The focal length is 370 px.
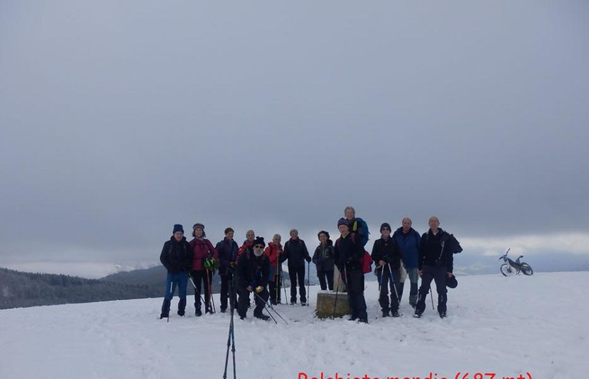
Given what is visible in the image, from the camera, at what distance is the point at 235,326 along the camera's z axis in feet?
30.5

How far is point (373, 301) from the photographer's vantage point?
12.5 metres

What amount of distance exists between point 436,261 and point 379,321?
2155 millimetres

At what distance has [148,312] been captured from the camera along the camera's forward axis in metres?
12.0

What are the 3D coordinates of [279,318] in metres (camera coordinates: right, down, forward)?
(-0.43, 3.74, 10.64)

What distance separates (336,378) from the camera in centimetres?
624

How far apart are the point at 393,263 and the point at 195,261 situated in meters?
5.65

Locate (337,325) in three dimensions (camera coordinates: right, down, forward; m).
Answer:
(1.05, 3.30, 8.87)

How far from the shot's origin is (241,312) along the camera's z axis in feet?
33.1

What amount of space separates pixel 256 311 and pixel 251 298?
2.56 metres

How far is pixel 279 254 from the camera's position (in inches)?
497

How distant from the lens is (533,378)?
5.80 meters

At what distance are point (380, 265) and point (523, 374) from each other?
4516 mm

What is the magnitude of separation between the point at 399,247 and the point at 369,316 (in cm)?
209

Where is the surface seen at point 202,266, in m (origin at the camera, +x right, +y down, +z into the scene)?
(-2.71, 2.25, 10.73)

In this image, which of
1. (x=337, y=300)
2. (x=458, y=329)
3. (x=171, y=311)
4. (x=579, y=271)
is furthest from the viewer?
(x=579, y=271)

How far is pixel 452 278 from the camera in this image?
31.6ft

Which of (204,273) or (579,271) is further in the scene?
(579,271)

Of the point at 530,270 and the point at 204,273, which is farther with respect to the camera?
the point at 530,270

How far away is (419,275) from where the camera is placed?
33.3 feet

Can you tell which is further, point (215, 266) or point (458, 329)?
point (215, 266)

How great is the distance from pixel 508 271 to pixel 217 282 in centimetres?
1528

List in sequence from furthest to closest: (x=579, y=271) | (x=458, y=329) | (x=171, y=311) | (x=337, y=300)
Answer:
(x=579, y=271), (x=171, y=311), (x=337, y=300), (x=458, y=329)
